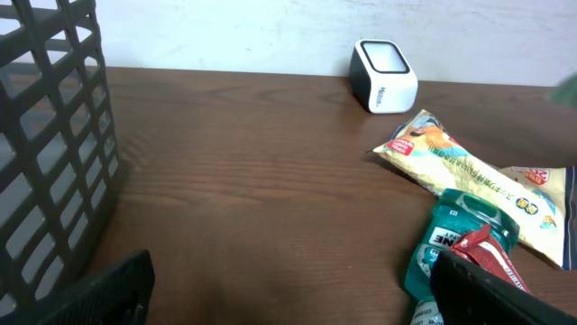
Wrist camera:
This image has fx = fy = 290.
(1) Could you estimate how far the spot at (300,181) is from the camera? (in metres) Number only.
Solution: 0.344
(2) Which sits further from the lens, the spot at (123,294) or the spot at (169,256)?
Solution: spot at (169,256)
(3) Where along the depth axis is the spot at (494,87), counting from the camera? (in metres) Number only.
Solution: 0.652
(4) Find the distance between the spot at (130,94) and the camera. (in metres) Number only.
Solution: 0.462
